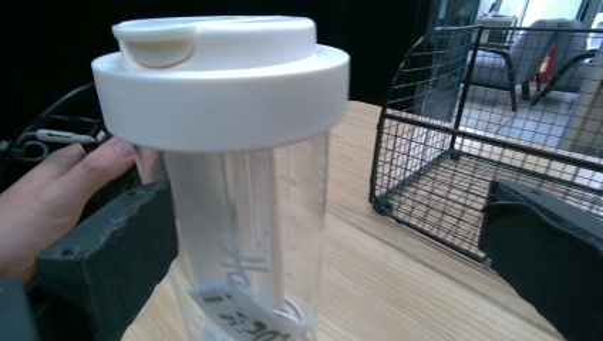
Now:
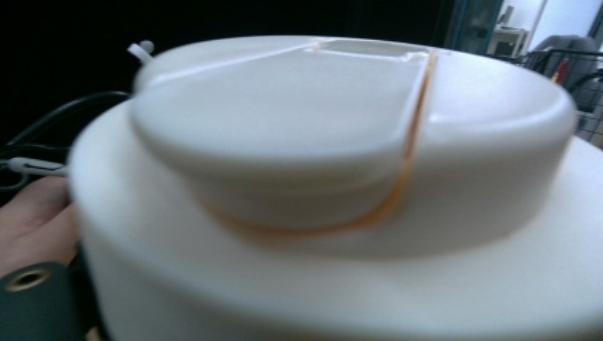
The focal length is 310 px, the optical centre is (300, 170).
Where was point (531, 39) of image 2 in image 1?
[520, 23]
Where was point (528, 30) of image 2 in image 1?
[518, 17]
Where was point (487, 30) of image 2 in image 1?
[470, 18]
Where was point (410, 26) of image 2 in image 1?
[392, 19]
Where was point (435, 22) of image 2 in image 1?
[416, 13]
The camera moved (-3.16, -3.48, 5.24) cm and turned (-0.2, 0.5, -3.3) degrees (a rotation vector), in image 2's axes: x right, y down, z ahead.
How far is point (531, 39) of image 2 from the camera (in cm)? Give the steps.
In image 1: (520, 23)
Lens distortion: small
Without the rotation = (520, 23) rotated by (0.2, -0.5, 3.3) degrees = (524, 35)
Shift in x = 524 - 531 = -7 px, too small to triangulate
Depth ≈ 384.2 cm
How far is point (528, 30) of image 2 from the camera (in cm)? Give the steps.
In image 1: (518, 17)
Lens distortion: small
Without the rotation = (518, 17) rotated by (0.2, -0.5, 3.3) degrees = (523, 29)
Shift in x = 523 - 528 = -5 px, too small to triangulate
Depth ≈ 382.5 cm
